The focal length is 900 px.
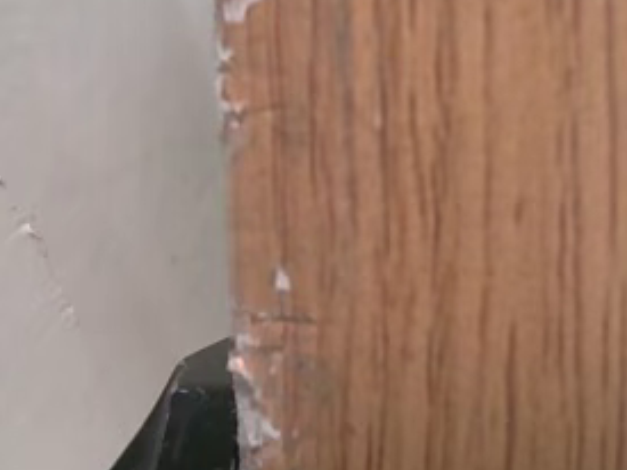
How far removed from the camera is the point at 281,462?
5.9 centimetres

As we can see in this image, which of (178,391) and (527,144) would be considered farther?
(178,391)

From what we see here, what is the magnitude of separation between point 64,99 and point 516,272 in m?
0.116

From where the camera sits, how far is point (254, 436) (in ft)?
0.198

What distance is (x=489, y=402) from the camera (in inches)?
2.24

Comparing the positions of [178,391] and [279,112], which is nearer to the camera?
[279,112]

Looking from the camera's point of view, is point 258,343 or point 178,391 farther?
point 178,391

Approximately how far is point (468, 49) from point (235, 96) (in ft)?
0.050

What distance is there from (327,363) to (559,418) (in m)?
0.015

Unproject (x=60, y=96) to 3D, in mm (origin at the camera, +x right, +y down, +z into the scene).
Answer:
(-43, -23, 155)

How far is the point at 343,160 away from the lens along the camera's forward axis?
5.7 cm

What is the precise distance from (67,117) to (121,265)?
0.027 meters

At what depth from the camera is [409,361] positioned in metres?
0.057

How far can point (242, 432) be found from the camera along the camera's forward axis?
62 mm

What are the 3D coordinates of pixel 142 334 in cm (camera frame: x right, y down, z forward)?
(-3.1, 1.8, 16.4)

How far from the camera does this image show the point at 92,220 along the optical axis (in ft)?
0.516

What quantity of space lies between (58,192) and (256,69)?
100 mm

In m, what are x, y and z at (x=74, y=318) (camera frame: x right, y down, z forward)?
(-0.040, 0.014, 0.150)

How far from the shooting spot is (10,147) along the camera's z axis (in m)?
0.143

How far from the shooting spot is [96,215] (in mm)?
158
